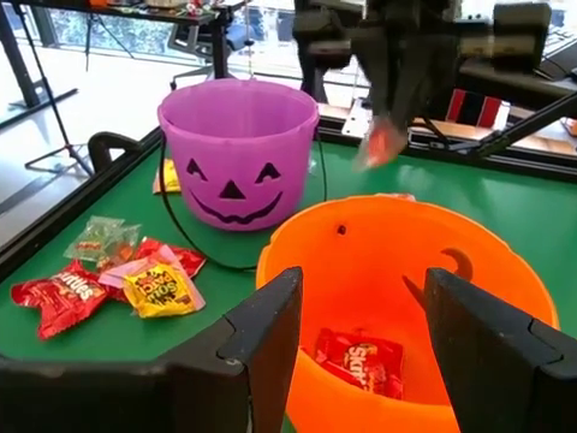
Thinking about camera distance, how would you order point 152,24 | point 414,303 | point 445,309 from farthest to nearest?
point 152,24 → point 414,303 → point 445,309

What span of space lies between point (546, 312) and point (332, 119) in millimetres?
548

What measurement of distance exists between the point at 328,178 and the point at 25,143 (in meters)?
2.43

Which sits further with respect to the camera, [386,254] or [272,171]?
[272,171]

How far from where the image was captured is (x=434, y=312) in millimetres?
93

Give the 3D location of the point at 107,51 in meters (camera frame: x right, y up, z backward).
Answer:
(-1.605, 1.474, -3.571)

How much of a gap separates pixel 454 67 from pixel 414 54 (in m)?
0.03

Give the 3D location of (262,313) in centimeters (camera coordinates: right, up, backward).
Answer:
(-0.5, -1.9, -7.7)

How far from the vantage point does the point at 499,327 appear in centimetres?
6.7

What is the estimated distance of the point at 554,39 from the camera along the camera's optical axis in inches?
37.79

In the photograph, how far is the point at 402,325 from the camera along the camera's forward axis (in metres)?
0.34

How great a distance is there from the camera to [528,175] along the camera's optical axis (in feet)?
1.98

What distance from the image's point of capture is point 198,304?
0.38 metres

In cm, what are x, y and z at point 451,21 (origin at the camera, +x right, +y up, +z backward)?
(11.5, 13.8, -26.7)

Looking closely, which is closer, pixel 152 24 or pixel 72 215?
pixel 72 215

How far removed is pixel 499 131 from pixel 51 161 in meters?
2.32

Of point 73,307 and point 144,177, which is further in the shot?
point 144,177

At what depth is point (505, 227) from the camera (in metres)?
0.50

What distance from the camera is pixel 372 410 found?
0.17 m

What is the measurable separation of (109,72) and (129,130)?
1131mm

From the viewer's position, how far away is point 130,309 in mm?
377

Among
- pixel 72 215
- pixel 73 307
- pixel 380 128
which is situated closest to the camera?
pixel 380 128

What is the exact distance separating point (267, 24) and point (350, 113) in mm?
2722
